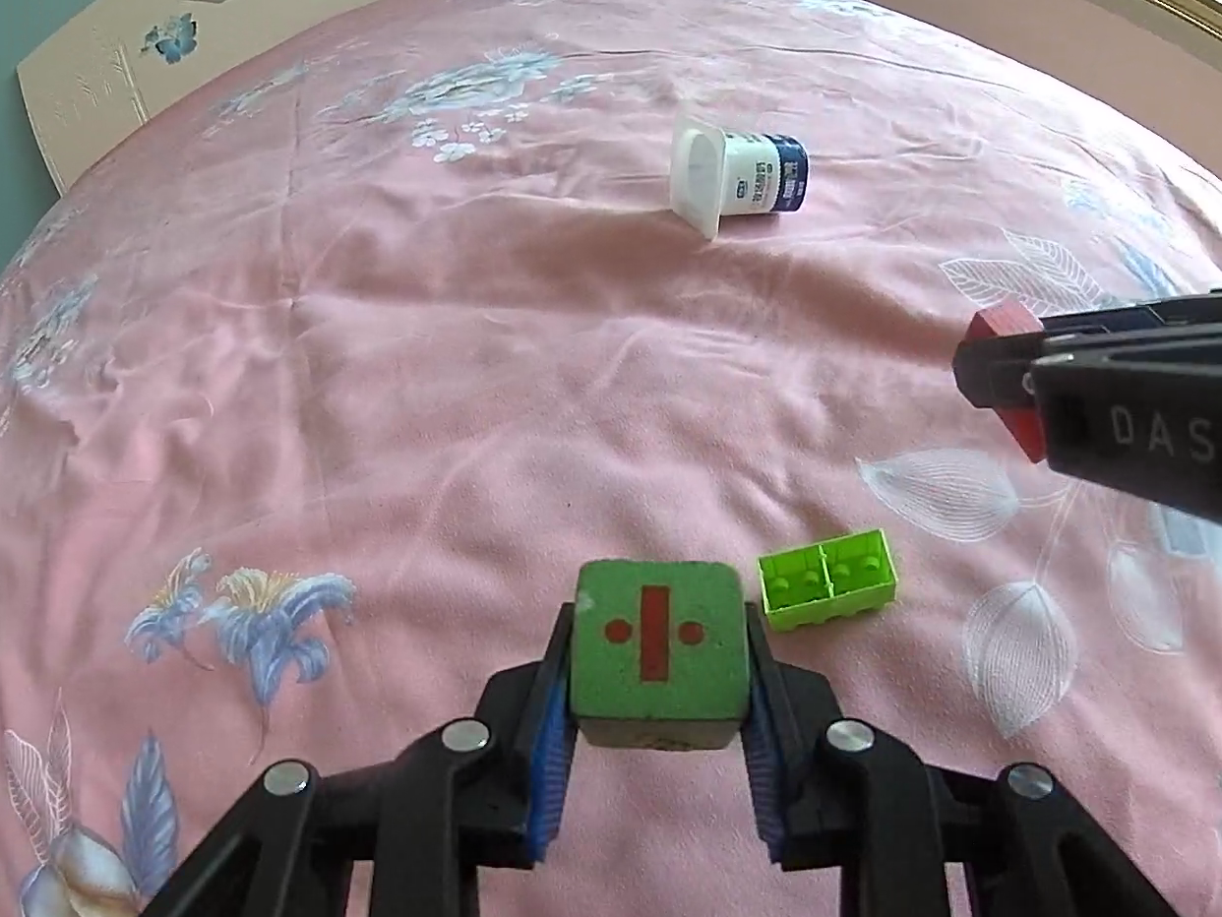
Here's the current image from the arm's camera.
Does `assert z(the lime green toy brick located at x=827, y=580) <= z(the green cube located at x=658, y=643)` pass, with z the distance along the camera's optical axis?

no

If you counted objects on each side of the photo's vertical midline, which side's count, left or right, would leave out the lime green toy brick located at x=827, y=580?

left

